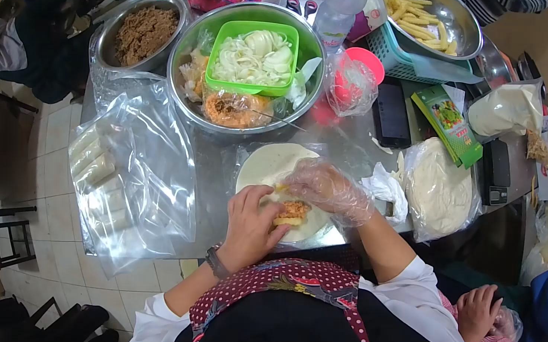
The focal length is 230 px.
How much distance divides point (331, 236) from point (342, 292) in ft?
0.513

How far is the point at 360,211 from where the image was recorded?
1.019 feet

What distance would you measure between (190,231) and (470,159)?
57.4cm

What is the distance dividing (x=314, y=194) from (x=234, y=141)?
168 millimetres

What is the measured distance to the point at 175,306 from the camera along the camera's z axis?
28.2cm

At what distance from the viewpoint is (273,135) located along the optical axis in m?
0.397

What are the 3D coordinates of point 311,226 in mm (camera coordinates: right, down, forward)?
(65, 96, 381)

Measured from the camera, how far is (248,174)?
0.391m

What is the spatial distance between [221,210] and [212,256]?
8.2cm

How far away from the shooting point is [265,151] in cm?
39.7

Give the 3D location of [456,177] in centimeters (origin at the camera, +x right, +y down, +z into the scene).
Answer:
(40.2, 1.0, 38.5)

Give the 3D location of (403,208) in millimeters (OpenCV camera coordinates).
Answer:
(246, 70, 379)

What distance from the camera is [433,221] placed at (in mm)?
376

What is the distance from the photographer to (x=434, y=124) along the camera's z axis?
0.395 metres

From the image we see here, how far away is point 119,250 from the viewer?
336 mm

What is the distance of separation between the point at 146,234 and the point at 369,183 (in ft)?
1.354

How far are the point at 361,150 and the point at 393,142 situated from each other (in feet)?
0.247

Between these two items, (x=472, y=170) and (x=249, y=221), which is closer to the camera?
(x=249, y=221)

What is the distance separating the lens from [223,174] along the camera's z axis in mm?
391
